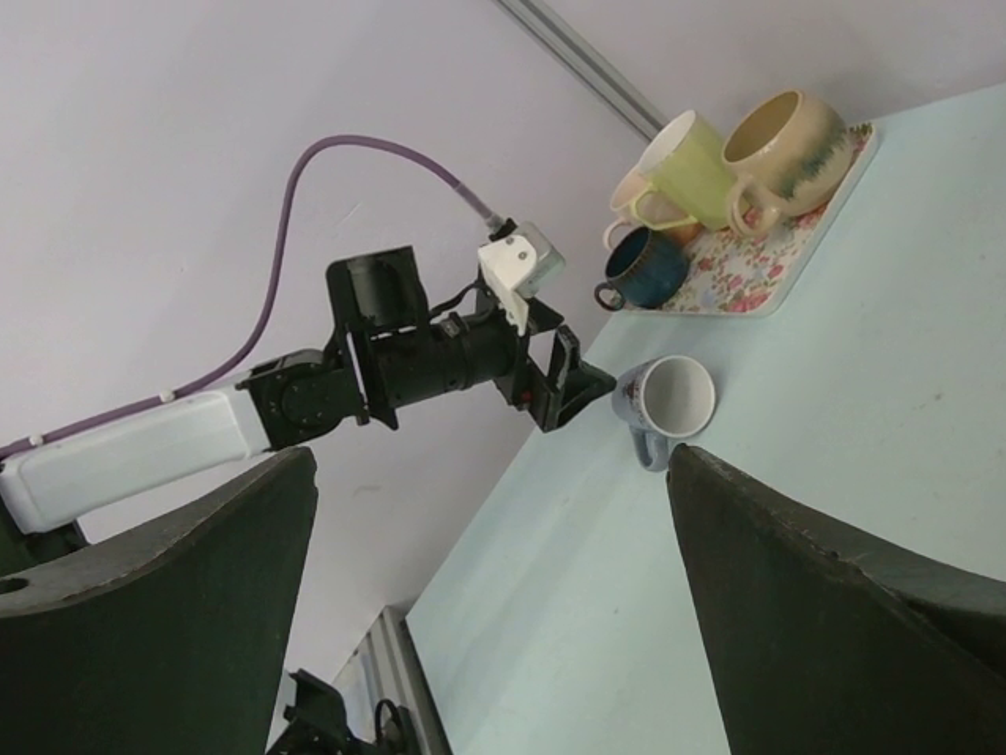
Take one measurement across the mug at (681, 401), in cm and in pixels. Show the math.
Real span ≈ 8.0 cm
Edges: (630, 428), (713, 386)
Apparent span = √((713 - 630)² + (428 - 386)²) = 93 px
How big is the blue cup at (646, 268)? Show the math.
Real span ≈ 8.5 cm
Edges: (625, 304), (665, 237)
Apparent span = √((665 - 625)² + (304 - 237)²) = 78 px
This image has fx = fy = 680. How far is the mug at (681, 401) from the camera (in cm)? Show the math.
Distance = focal length · real span / apparent span = 680 · 8.0 / 93 = 58.5 cm
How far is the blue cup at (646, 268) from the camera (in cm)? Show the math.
Distance = focal length · real span / apparent span = 680 · 8.5 / 78 = 74.1 cm
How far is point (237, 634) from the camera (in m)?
0.103
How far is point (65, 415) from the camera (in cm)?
76.7
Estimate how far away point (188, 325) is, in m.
0.790
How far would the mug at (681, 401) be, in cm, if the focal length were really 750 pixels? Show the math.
Distance = focal length · real span / apparent span = 750 · 8.0 / 93 = 64.5 cm
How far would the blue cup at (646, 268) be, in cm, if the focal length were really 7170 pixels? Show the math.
Distance = focal length · real span / apparent span = 7170 · 8.5 / 78 = 781.3 cm
